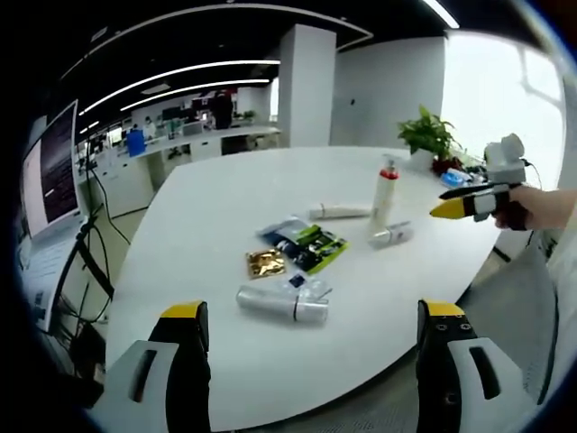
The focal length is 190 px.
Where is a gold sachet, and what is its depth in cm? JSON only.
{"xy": [266, 263], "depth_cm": 31.7}
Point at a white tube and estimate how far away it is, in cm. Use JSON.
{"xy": [341, 211], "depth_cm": 44.6}
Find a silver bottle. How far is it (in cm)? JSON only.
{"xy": [281, 304], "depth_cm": 22.3}
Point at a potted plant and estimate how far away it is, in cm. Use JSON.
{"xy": [428, 135], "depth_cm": 80.1}
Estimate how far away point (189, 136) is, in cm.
237.0
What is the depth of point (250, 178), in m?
0.676
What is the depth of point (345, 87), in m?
2.800
